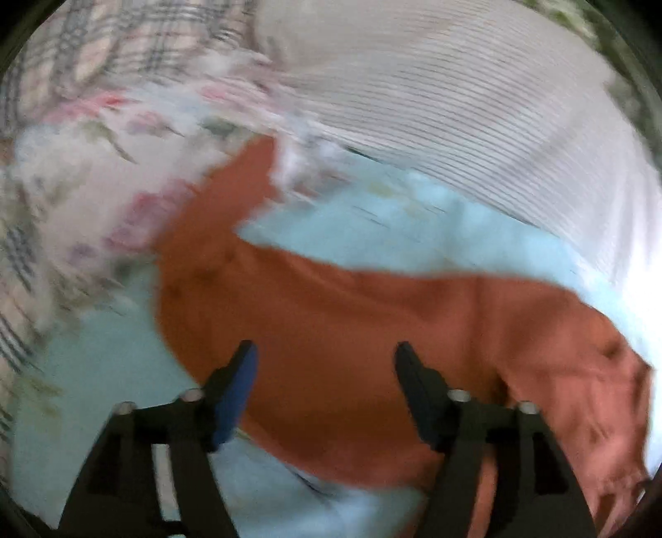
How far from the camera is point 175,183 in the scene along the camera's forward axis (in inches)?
8.03

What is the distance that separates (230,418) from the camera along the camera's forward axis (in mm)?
75

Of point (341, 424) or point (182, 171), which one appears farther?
point (182, 171)

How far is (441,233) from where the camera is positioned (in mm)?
266

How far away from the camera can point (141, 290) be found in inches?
7.35

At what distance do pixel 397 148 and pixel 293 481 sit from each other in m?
0.385

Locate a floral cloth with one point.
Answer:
[104, 173]

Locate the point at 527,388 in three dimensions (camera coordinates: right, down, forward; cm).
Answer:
(16.5, 9.0, 14.7)

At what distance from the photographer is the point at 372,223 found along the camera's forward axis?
0.264 meters

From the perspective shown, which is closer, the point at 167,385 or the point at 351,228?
the point at 167,385

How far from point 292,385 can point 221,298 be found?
9.1 centimetres

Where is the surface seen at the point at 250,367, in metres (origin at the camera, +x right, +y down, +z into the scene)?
(-0.032, 0.038, 0.101)

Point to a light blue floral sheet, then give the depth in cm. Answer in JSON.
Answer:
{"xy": [414, 223], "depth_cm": 27.0}

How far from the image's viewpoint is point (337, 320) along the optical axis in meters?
0.184

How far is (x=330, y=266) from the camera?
224 millimetres

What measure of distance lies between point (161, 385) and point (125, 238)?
0.457 feet

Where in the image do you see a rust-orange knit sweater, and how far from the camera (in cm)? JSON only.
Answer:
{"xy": [372, 323], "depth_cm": 18.3}

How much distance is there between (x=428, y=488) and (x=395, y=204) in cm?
28.1

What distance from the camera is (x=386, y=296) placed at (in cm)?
20.4

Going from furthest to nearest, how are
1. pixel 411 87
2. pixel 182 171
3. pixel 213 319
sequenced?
pixel 411 87 > pixel 182 171 > pixel 213 319
